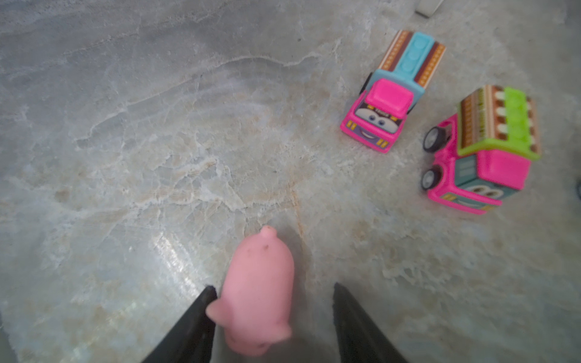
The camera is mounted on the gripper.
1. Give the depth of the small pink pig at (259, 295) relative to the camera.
The camera is 79mm from the small pink pig at (259, 295).
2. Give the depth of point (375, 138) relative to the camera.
The camera is 112mm from point (375, 138).
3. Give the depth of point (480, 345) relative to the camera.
The camera is 94mm from point (480, 345).
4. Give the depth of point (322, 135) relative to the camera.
The camera is 126mm from point (322, 135).
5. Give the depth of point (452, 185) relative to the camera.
The camera is 97mm from point (452, 185).
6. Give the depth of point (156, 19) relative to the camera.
The camera is 159mm from point (156, 19).
